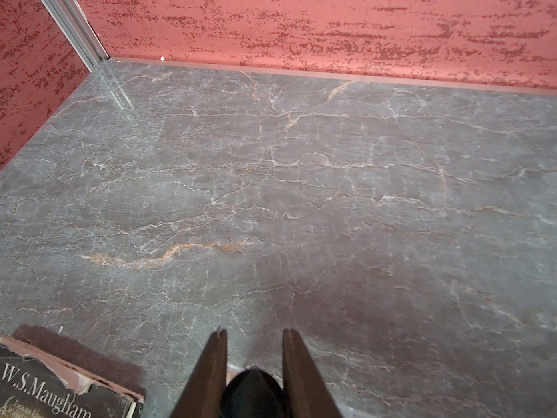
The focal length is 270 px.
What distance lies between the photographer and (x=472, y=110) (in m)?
0.32

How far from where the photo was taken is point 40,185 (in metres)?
0.32

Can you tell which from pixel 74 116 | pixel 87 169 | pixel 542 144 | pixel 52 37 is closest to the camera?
pixel 542 144

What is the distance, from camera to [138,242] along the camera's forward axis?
26.9 cm

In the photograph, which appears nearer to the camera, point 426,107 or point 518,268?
point 518,268

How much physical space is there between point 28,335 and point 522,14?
568 mm

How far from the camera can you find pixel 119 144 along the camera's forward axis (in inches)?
13.41

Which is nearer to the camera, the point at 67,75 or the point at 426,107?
the point at 426,107

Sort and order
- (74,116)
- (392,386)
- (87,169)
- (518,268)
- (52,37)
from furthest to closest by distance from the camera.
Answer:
(52,37)
(74,116)
(87,169)
(518,268)
(392,386)

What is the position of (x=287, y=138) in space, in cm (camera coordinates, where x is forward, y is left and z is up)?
(32.1, -0.9, 8.0)

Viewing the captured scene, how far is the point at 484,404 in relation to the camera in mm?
198

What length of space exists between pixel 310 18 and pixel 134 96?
0.28m

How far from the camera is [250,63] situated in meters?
0.42

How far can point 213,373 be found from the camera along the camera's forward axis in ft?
0.24

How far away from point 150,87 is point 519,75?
48.9 cm

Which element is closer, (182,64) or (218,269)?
(218,269)

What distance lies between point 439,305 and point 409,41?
28.9 centimetres

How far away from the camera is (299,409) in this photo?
69 mm

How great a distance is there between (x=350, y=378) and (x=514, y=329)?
122mm

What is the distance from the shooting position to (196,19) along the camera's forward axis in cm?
38.2

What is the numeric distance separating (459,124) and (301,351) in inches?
12.56

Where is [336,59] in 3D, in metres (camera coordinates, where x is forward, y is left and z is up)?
(0.383, -0.080, 0.199)

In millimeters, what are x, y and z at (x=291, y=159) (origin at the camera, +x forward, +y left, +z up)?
(306, -13, 53)
